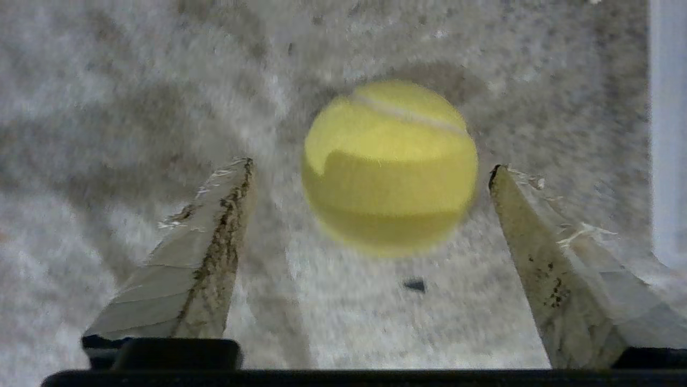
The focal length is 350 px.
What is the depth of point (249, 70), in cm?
14.7
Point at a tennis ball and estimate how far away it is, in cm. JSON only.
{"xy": [389, 153], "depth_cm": 11.1}
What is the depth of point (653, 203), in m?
0.185
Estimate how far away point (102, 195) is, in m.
0.181
